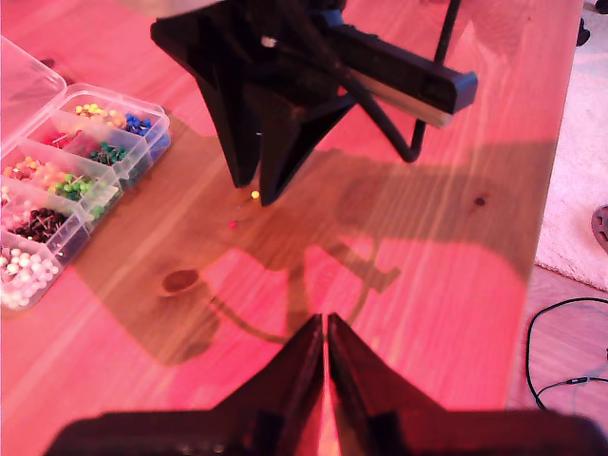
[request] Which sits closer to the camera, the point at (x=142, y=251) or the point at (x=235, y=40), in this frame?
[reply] the point at (x=235, y=40)
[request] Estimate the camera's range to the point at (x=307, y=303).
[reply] 7.8 in
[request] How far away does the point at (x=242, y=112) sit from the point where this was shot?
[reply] 8.2 in
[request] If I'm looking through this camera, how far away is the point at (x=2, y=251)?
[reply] 7.5 in
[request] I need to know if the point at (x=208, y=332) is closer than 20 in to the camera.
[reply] yep
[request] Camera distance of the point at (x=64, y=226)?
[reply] 7.5 in
